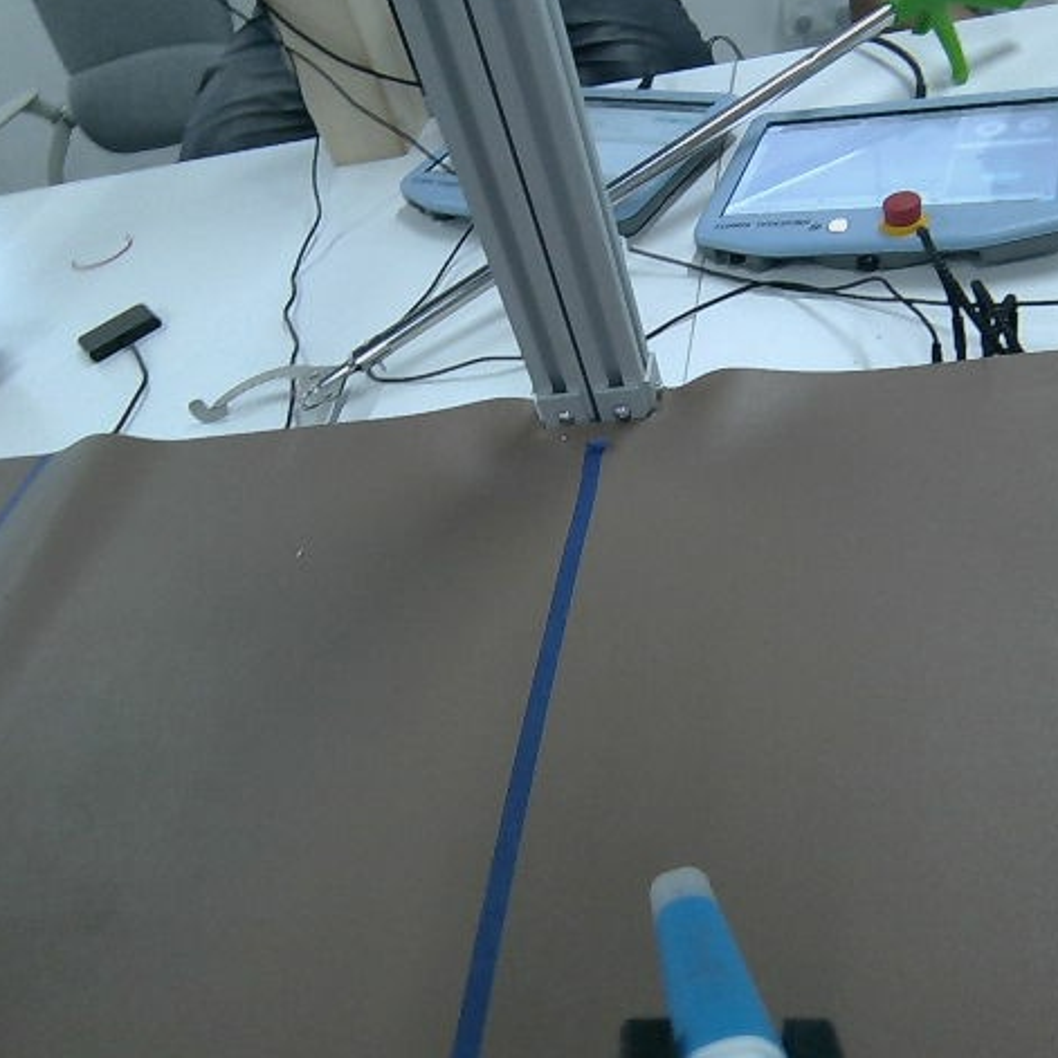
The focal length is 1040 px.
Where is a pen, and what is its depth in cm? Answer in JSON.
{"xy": [706, 969], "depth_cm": 17.5}
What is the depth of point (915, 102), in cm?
91.9
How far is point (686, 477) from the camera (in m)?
0.541
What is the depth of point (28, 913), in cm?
44.6
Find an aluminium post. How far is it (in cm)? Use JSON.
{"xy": [560, 248], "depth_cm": 50.8}
